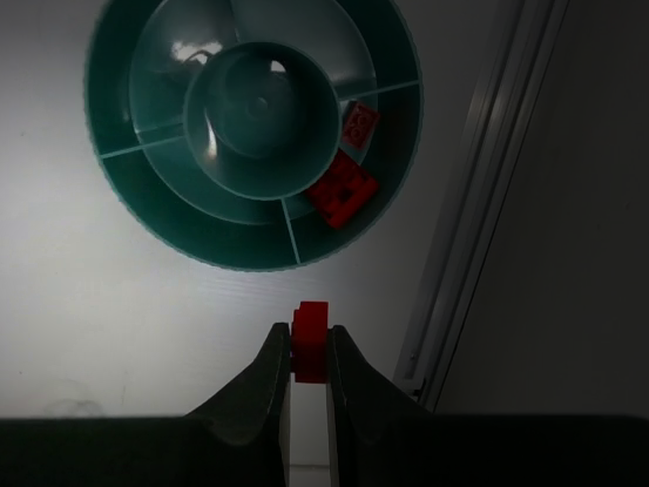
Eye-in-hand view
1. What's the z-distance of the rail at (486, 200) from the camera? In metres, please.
0.373 m.
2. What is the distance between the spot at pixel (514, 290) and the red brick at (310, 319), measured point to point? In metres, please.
About 0.266 m.
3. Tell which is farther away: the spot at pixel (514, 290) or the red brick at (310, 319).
Probably the spot at pixel (514, 290).
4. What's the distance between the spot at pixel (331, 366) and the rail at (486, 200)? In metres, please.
That's roughly 0.300 m.
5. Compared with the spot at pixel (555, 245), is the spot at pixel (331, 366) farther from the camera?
Nope
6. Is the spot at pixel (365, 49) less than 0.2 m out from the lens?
Nope
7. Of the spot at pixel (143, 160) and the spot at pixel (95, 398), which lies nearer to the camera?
Pretty sure it's the spot at pixel (143, 160).
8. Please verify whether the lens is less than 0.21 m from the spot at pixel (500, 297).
Nope
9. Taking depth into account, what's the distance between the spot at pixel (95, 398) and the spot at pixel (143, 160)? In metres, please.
Approximately 0.209 m.
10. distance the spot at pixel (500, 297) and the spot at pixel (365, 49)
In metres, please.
Straight line: 0.224 m.
